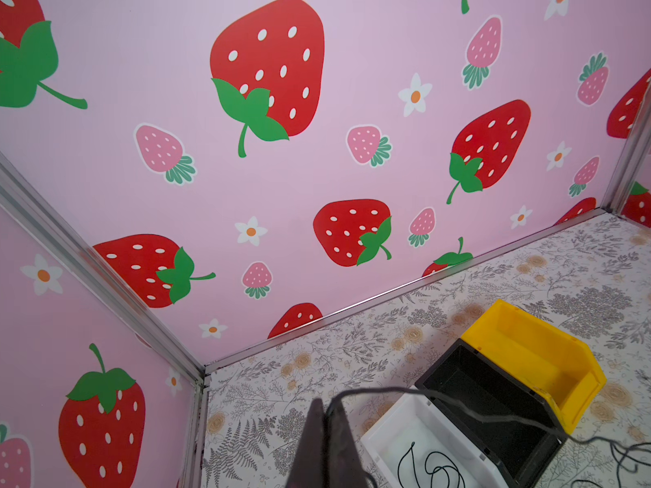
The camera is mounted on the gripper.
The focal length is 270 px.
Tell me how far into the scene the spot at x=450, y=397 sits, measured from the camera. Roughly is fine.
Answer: 48 cm
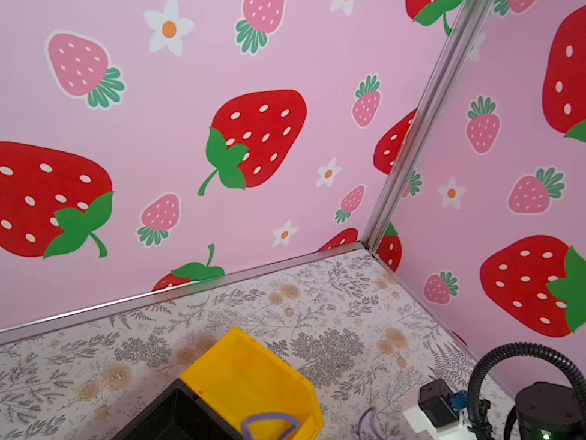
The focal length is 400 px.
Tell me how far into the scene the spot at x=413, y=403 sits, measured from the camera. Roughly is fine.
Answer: 40 cm
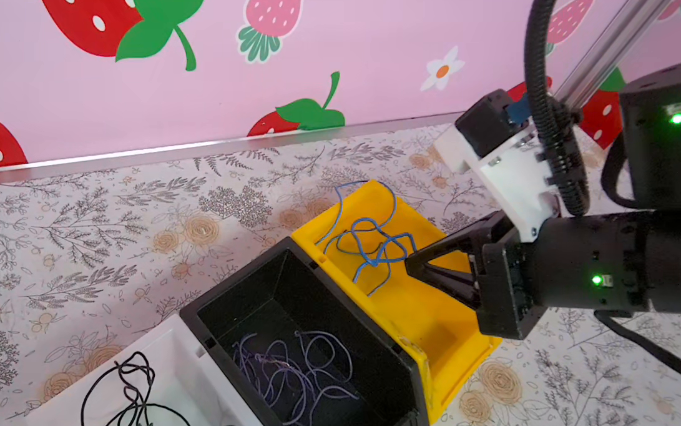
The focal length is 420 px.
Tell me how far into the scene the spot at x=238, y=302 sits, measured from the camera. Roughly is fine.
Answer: 35 cm
